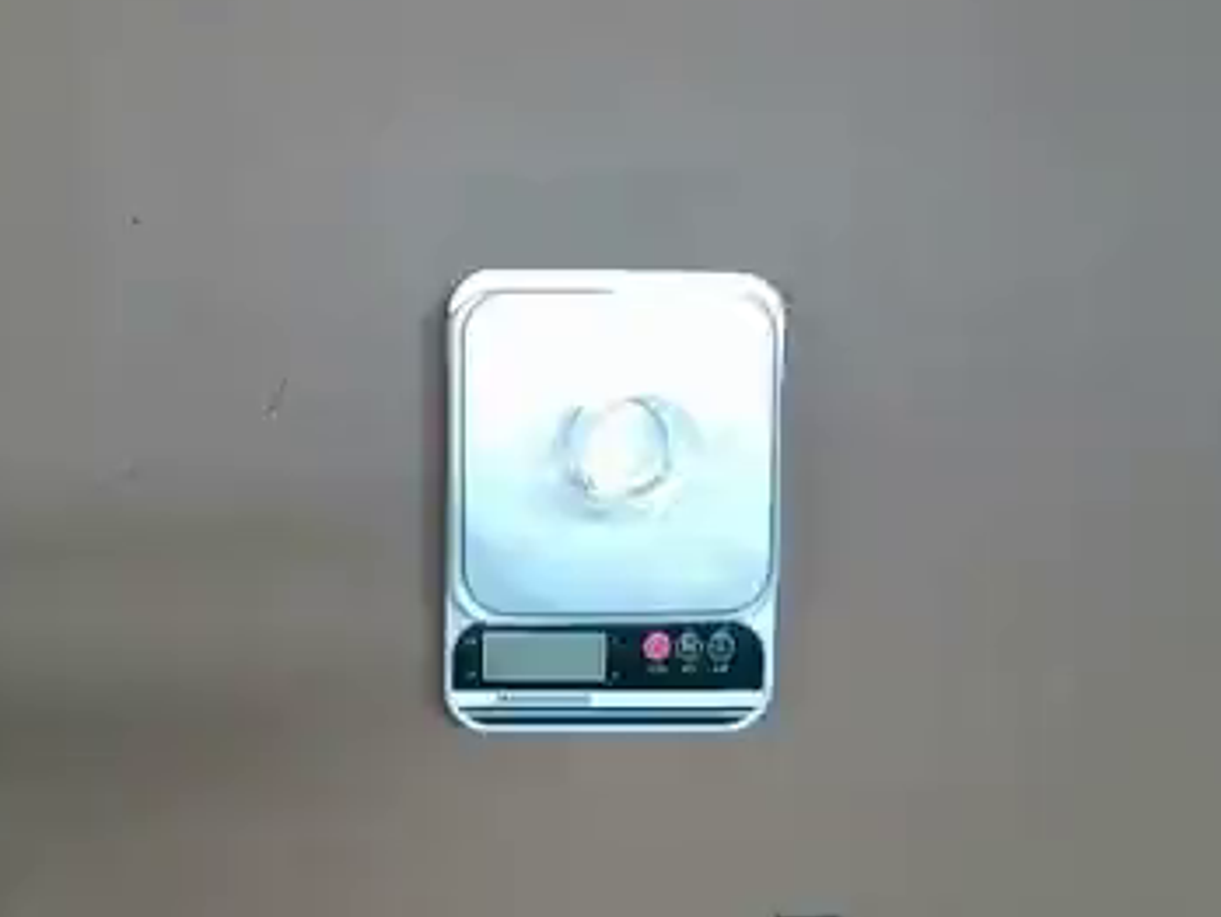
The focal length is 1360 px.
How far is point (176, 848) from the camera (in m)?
0.614
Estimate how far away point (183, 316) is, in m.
0.599
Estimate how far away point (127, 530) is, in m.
0.605
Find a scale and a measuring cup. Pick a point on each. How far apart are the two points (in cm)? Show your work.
Scale: at (607, 656), depth ≈ 59.8 cm
Measuring cup: at (624, 449), depth ≈ 57.9 cm
Difference in the image plane ≈ 9.1 cm
Depth difference = 59.8 − 57.9 = 1.9 cm
Straight-line distance = √(difference in the image plane² + depth difference²) = √(9.1² + 1.9²) = 9.3 cm
